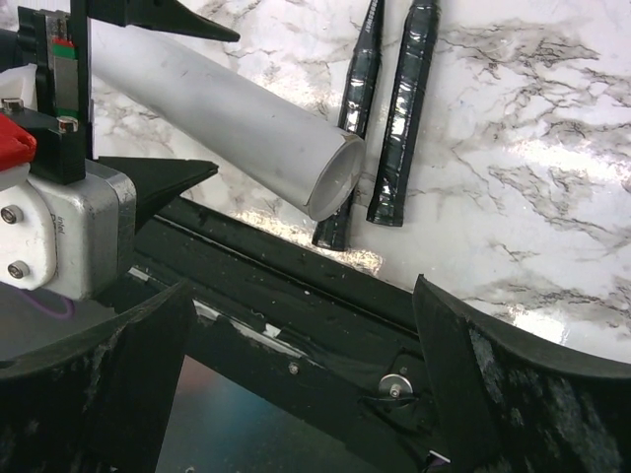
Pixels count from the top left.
if the hand moves 18 cm straight ahead, does it still fall short of the white tube at (301, 157)
(yes/no) no
